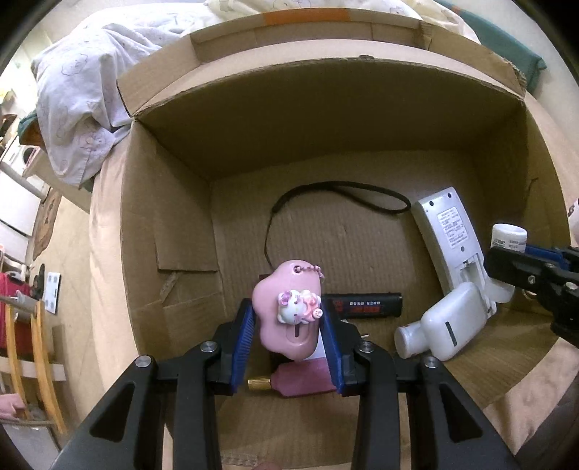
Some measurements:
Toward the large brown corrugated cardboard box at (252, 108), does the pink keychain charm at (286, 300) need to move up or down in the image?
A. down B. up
B
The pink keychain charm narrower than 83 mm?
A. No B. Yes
B
